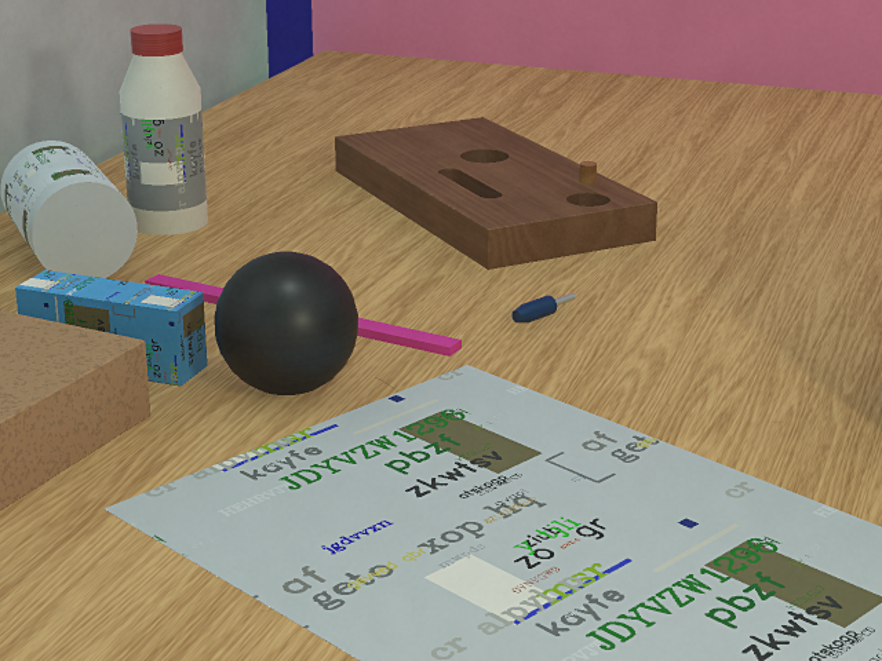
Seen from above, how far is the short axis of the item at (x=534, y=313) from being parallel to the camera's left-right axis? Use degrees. 47
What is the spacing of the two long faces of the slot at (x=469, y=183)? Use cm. 1.4
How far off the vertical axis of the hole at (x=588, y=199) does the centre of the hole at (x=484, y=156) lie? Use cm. 11.0
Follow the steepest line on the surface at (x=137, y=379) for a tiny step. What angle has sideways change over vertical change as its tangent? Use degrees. 0
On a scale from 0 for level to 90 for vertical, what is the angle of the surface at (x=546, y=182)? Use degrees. 0
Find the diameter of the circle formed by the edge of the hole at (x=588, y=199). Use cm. 2.6
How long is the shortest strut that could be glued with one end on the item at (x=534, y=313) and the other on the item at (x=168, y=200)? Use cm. 23.9
